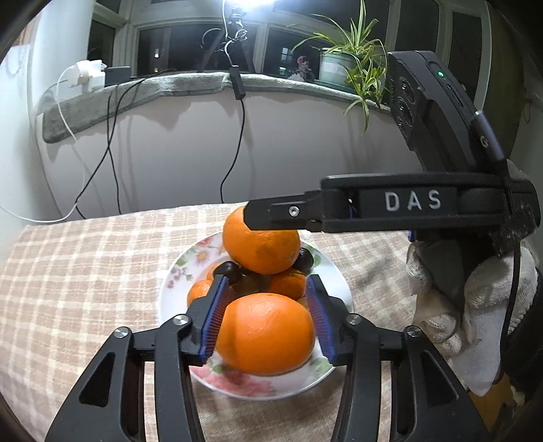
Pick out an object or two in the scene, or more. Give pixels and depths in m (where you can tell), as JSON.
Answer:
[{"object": "large orange", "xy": [265, 335], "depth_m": 0.121}, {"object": "floral white plate", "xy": [334, 271], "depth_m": 0.209}, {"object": "potted plant", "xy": [342, 64]}]

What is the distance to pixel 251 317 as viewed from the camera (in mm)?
129

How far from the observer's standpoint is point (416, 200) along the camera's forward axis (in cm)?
5.5

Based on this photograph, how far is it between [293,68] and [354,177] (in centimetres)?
116.9

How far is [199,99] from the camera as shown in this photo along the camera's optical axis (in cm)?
32.6

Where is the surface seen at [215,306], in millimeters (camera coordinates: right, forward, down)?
(-25, 92, 38)

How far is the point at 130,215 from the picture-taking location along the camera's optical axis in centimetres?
27.2

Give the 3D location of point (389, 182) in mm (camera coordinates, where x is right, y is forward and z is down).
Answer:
(41, 60, -15)

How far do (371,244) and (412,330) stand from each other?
0.253m

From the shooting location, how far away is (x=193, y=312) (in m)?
0.085

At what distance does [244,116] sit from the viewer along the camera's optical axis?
1.236 ft

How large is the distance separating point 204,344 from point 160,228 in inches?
9.17

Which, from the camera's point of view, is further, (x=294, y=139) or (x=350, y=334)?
(x=294, y=139)

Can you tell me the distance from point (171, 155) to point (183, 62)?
85.5cm

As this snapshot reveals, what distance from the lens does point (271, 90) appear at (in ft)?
1.143

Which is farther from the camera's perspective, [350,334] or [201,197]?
[201,197]

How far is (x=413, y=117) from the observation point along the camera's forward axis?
3.61 inches

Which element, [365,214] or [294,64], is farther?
[294,64]
